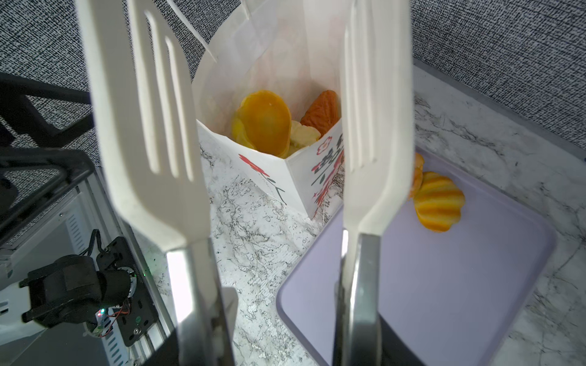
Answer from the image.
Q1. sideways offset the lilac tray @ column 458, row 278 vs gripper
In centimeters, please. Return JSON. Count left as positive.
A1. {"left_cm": -26.6}

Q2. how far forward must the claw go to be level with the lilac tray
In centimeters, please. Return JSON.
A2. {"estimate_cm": 15.7}

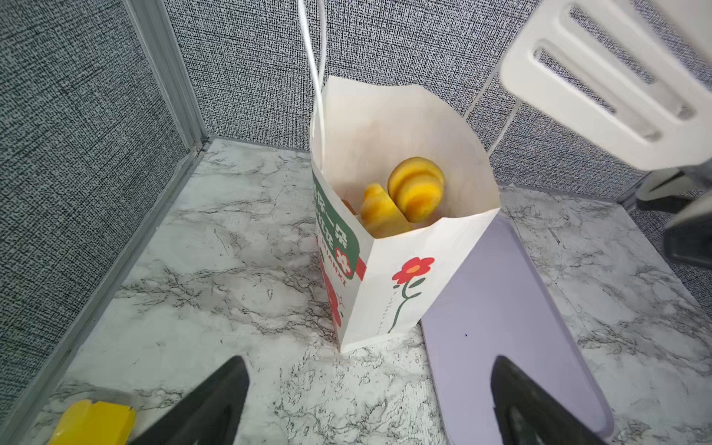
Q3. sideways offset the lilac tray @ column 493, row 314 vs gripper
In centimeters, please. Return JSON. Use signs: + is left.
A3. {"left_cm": -22.1}

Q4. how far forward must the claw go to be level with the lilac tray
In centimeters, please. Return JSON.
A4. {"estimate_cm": 25.4}

